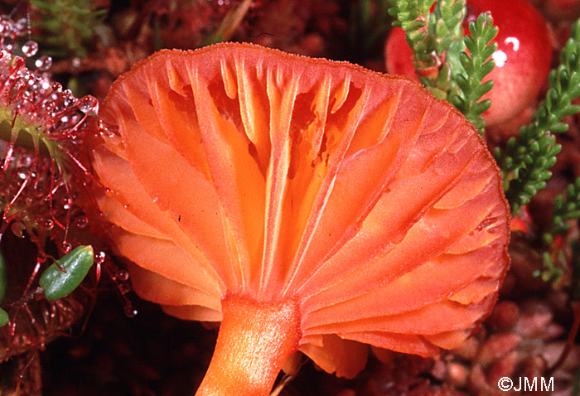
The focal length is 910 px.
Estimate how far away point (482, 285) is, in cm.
6.1
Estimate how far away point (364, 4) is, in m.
0.080
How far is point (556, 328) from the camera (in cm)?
7.1
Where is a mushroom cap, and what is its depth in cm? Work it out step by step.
Position in the image: (304, 199)
Edge pixels: (105, 132), (506, 268)
Size in the image = sqrt((506 - 105)^2 + (268 - 132)^2) = 423 px
Actual size: about 2.6 cm
Depth = focal length * actual size / size in the image = 910 * 2.6 / 423 = 5.6 cm
